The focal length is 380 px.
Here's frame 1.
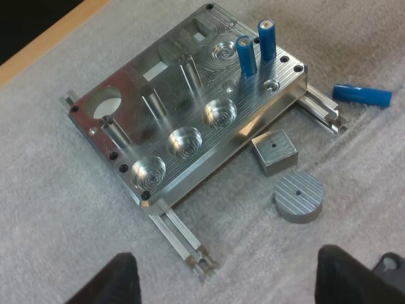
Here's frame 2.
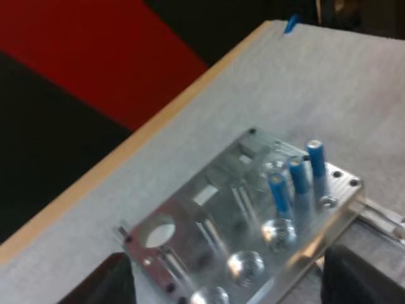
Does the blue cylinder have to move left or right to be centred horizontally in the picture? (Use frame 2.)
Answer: left
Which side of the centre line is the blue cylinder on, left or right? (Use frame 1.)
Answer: right
